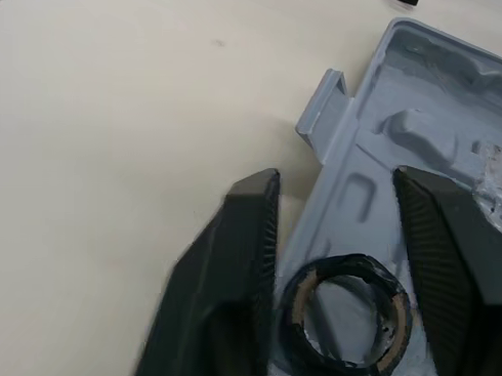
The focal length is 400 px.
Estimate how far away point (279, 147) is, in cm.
19.4
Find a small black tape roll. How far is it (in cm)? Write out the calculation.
Pixel: (327, 373)
Edges: (281, 322), (412, 322)
Apparent span = 412 - 281 = 131 px
True span ≈ 4.6 cm
Depth = focal length · true span / apparent span = 400 · 4.6 / 131 = 14.0 cm
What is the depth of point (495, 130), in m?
0.221
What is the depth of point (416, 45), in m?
0.231
